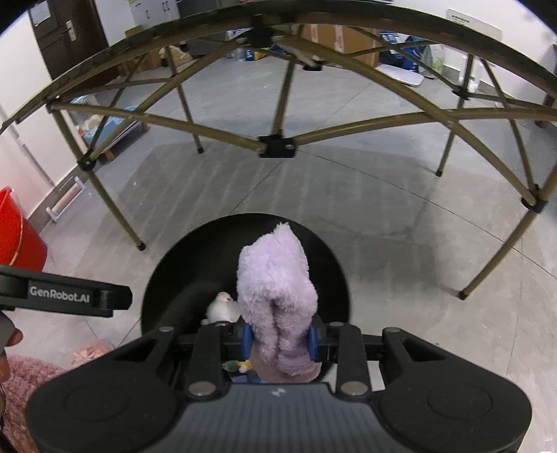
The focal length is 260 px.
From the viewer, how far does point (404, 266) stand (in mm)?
546

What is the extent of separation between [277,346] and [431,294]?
0.513m

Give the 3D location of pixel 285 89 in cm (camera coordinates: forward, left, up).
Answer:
(33.7, -0.8, 24.6)

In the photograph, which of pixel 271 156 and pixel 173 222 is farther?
pixel 173 222

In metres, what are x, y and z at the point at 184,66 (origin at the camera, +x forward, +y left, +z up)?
(1.786, 0.869, 1.684)

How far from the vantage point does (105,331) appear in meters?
0.519

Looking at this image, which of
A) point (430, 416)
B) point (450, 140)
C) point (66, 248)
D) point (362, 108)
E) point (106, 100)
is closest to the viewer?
point (430, 416)

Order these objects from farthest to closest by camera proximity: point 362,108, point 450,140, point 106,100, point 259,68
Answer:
1. point 106,100
2. point 259,68
3. point 362,108
4. point 450,140

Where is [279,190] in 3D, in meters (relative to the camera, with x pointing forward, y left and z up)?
(0.707, 0.002, 0.170)

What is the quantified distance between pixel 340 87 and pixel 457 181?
0.801 m

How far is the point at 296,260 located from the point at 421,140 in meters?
0.969

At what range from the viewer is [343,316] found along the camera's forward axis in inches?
9.48

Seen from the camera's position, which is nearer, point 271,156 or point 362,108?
point 271,156

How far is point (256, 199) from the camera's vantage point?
2.280 ft

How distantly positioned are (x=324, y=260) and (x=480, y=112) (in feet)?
0.844

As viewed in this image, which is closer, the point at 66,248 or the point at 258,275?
the point at 258,275

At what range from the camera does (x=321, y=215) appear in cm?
64.5

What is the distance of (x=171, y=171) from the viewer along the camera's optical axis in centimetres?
82.0

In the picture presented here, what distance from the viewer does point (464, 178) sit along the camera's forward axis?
2.257 feet

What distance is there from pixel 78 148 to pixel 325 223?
58.9 cm

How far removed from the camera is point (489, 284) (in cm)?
48.7

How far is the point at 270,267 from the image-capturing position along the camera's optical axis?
4.35 inches

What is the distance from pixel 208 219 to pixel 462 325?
68.4 centimetres
